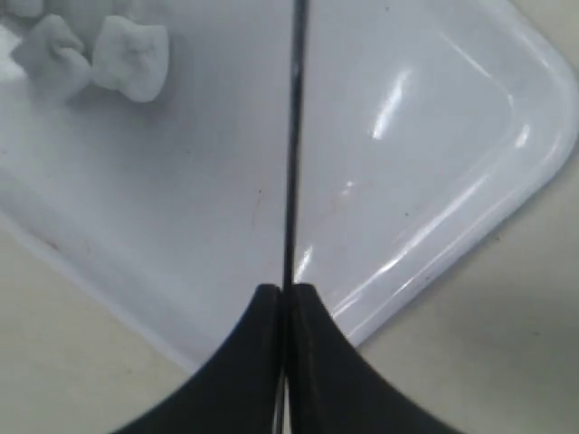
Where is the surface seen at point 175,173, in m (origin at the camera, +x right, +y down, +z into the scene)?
(-0.046, -0.010, 0.183)

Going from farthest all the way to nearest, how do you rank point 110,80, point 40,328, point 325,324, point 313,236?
point 40,328 → point 313,236 → point 110,80 → point 325,324

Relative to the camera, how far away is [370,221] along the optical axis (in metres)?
0.180

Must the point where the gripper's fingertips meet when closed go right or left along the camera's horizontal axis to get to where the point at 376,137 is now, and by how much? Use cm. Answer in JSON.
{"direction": "right", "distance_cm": 3.5}

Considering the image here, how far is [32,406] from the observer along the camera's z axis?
227 millimetres

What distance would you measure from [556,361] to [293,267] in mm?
119

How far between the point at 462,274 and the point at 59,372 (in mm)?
194

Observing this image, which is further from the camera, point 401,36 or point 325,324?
point 401,36

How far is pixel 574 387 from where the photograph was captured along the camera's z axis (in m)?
0.194

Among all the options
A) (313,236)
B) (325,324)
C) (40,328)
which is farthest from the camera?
(40,328)

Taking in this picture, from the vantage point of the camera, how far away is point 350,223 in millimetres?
181

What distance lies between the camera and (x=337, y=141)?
0.566 ft

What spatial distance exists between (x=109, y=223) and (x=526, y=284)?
176 millimetres

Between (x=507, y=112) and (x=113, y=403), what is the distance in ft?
0.722

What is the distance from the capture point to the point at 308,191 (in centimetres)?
17.9

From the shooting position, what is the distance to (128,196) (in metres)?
0.188

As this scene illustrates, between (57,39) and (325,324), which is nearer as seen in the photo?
(325,324)

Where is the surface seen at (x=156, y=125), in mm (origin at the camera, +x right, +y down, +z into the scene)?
(-52, -29, 178)

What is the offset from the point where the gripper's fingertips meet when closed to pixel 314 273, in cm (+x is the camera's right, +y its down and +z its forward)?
(1.2, 0.0, 6.9)

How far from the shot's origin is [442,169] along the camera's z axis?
0.565ft

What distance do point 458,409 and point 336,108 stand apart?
14.5 cm

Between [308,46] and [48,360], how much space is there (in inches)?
7.47

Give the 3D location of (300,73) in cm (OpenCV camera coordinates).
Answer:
(0.5, -4.7, 16.7)

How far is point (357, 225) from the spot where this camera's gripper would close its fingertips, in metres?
0.071

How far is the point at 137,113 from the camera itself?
17.7 centimetres

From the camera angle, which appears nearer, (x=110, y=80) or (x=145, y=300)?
(x=110, y=80)

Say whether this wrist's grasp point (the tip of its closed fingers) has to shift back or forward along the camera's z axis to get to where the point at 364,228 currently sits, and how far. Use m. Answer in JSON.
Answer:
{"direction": "forward", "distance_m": 0.061}
